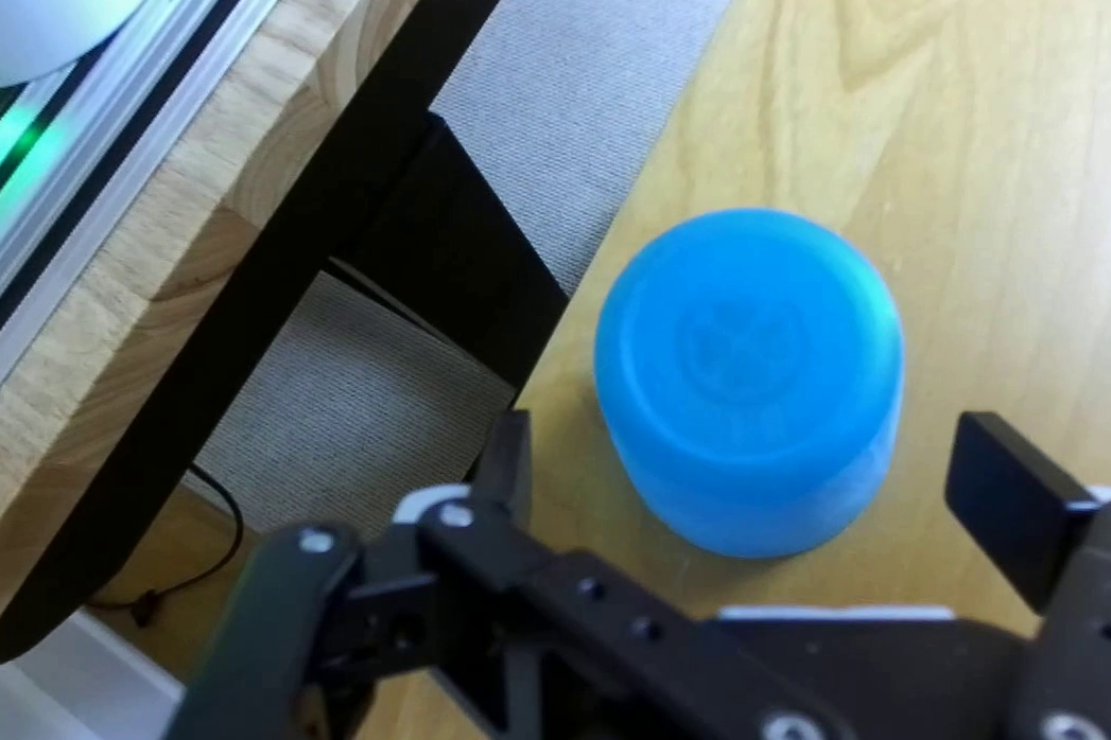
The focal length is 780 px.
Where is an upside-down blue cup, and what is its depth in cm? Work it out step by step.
Position in the image: (750, 368)
Opposite edges: (593, 384), (902, 384)
Size in the image = 902 - 593 = 309 px
Actual size ≈ 5.5 cm
Distance from the camera = focal length × actual size / size in the image = 780 × 5.5 / 309 = 13.9 cm
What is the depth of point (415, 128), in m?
0.416
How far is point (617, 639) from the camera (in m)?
0.083
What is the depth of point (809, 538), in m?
0.186
